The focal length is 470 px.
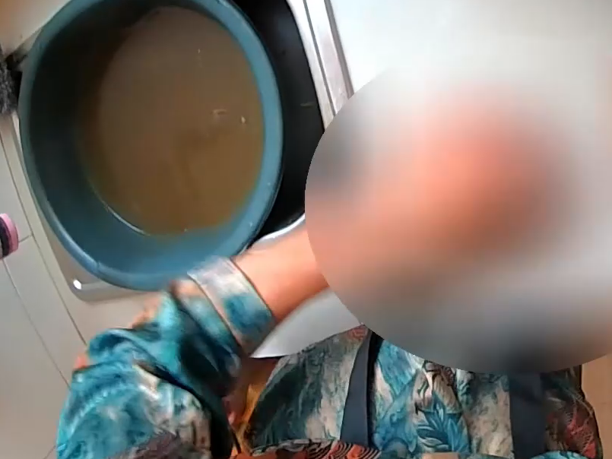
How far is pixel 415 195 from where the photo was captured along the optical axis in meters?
0.36

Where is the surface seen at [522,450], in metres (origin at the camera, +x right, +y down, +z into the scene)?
(0.148, 0.168, 0.291)

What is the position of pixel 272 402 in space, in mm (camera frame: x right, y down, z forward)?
(-40, 165, 432)

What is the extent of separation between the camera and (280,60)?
16.65 inches

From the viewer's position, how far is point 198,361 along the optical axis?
298mm

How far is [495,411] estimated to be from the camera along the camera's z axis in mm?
337

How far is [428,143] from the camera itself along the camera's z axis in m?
0.35

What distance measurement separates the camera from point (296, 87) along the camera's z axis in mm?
427

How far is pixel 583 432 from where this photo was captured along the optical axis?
14.12 inches

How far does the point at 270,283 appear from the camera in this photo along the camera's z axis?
33.0 centimetres

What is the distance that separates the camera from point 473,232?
1.174 feet
